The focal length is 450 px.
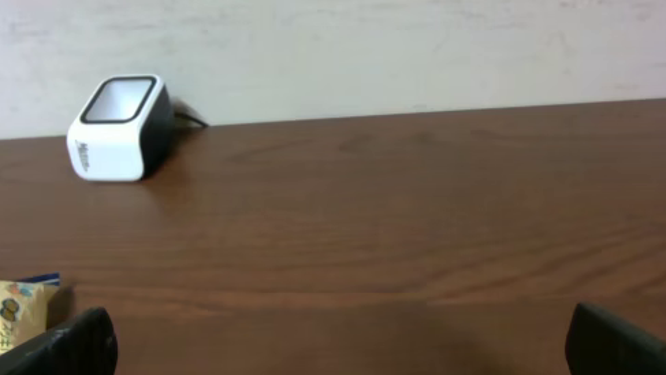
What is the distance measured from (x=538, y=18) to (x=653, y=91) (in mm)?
196

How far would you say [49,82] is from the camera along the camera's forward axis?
0.588 m

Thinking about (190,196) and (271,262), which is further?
(190,196)

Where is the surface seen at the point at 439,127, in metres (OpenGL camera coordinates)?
(0.134, 0.075, -0.558)

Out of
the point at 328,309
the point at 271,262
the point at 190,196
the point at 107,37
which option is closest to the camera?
the point at 328,309

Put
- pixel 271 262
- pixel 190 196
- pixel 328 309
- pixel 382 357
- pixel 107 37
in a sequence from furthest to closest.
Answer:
pixel 107 37 → pixel 190 196 → pixel 271 262 → pixel 328 309 → pixel 382 357

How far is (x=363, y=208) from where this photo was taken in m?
0.419

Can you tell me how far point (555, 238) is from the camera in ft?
1.187

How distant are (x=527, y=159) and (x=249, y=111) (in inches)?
13.98

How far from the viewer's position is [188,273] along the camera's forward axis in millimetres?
358

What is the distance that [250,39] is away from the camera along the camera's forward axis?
55.5 cm

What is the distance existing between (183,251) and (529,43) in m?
0.475

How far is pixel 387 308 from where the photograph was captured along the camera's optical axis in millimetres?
311

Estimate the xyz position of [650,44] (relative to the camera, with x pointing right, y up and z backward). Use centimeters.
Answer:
(40.0, 18.0, -55.2)

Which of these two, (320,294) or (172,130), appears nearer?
(320,294)

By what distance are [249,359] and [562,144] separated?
410 millimetres

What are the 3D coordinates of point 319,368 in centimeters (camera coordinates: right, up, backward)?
(-0.8, -11.2, -27.4)

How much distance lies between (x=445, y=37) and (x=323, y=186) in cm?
25.6

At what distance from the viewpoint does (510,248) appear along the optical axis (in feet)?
1.168

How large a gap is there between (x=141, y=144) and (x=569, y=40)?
0.526 m

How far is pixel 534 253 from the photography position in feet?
1.140

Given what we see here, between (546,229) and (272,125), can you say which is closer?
(546,229)

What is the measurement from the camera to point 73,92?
59.4 cm
